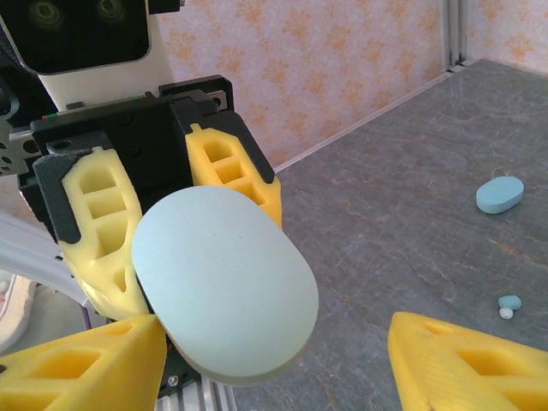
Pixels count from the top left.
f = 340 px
Q1. Length of the straight line joining the point at <335, 85> and the point at <206, 391>?
A) 626 millimetres B) 384 millimetres C) 1021 millimetres
A1. A

Q2. need distance the point at <367, 331> to the point at <288, 92>
A) 499 millimetres B) 346 millimetres
A2. A

Q3. depth from camera for the point at <288, 92>
A) 1445 millimetres B) 707 millimetres
A3. B

Q4. Which would the camera see as farther away: the point at <206, 391> or the point at <258, 52>?
A) the point at <258, 52> B) the point at <206, 391>
A4. A

Q5. Which of the point at <335, 85> and the point at <367, 331> is at the greater distance from the camera?
A) the point at <335, 85> B) the point at <367, 331>
A5. A

Q6. I'd like to know the distance between the point at <470, 36> and the point at <258, 52>.
A) 726 millimetres B) 305 millimetres C) 470 millimetres
A6. C

Q7. Is the point at <85, 172> more in the foreground than the point at <470, 36>?
A) No B) Yes
A7. B

